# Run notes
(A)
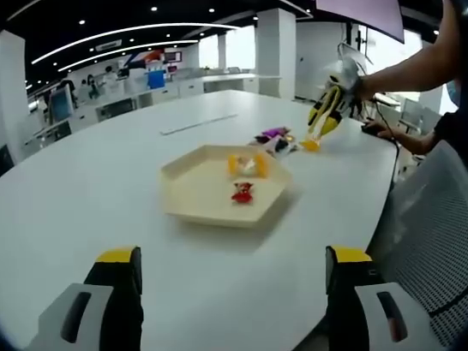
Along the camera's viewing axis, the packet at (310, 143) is 0.412 meters out.
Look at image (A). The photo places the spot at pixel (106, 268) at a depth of 0.070 meters.
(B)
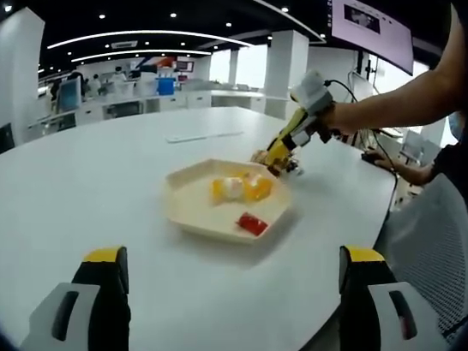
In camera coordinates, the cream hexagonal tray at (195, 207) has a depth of 0.286 meters.
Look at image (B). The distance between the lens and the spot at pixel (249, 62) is 5.201 meters.
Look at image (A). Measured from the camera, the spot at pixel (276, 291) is 0.159 meters away.
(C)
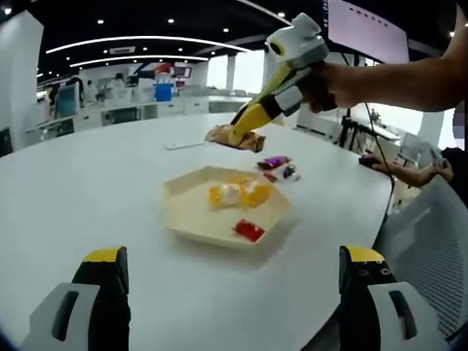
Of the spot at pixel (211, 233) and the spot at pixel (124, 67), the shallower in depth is the spot at pixel (211, 233).
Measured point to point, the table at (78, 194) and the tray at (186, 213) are 0.259 meters apart.
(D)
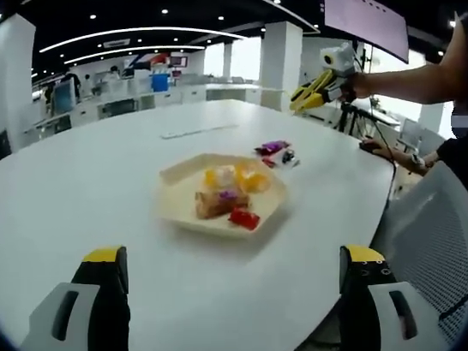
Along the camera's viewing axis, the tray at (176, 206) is 0.273 meters out.
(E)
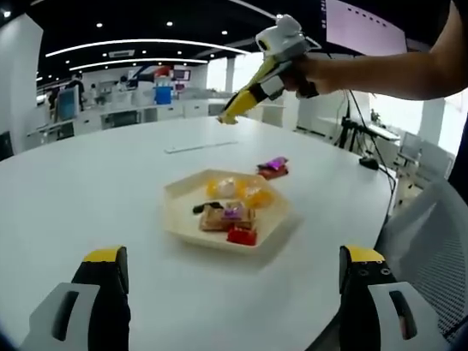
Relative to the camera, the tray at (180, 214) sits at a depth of 0.286 meters.
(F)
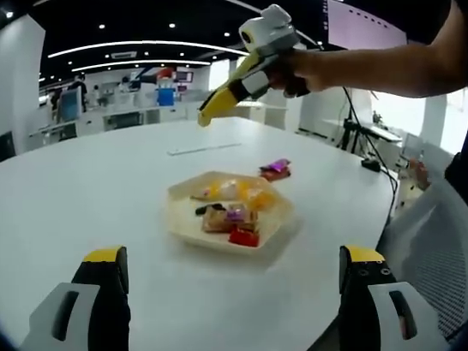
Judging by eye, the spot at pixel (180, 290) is 0.171 meters from the camera.
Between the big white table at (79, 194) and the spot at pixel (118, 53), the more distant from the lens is the spot at pixel (118, 53).
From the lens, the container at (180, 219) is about 0.279 meters away.
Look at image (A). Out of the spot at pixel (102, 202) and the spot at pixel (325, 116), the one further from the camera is the spot at pixel (325, 116).
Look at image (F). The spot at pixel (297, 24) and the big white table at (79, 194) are 4.564 meters apart.
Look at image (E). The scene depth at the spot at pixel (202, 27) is 3.553 meters.
